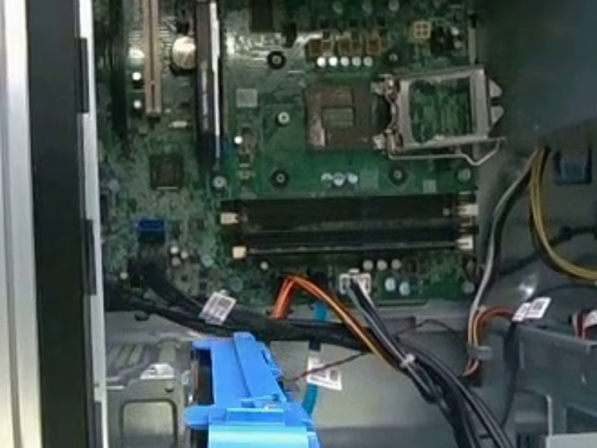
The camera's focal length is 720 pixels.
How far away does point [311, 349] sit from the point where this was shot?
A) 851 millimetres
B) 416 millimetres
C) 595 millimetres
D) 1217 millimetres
B
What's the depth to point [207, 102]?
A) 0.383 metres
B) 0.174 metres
A
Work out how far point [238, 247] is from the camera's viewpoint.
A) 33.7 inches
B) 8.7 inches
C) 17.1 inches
C
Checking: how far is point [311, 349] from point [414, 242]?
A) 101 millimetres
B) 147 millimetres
A
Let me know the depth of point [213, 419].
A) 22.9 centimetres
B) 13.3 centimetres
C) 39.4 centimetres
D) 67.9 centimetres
B
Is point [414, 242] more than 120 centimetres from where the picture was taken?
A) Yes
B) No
B
